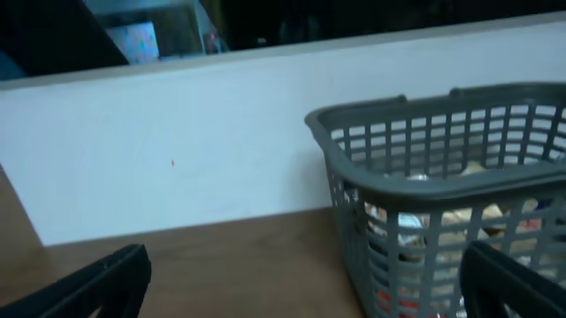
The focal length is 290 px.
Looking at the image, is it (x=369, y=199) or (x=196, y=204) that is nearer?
(x=369, y=199)

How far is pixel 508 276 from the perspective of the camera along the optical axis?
0.070 meters

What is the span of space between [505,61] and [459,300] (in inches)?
22.58

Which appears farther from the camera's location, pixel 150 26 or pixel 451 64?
pixel 451 64

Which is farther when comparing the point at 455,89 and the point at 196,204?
the point at 196,204

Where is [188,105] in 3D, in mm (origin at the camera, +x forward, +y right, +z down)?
(597, -200, -113)

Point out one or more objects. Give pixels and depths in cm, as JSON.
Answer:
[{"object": "white wall", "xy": [177, 159], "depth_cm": 63.7}]

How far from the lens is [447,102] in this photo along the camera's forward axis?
495mm

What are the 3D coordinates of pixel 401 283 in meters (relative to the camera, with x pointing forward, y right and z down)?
(0.281, 0.114, 0.123)

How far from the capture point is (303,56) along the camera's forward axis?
580 millimetres

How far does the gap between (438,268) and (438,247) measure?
0.088 ft

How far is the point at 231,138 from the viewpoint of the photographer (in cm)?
63.0

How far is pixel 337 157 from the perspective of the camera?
0.956 feet

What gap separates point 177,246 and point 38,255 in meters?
0.331

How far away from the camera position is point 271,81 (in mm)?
592

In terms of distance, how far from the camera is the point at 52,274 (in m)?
0.583

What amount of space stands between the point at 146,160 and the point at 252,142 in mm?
238

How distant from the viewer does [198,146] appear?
630 millimetres
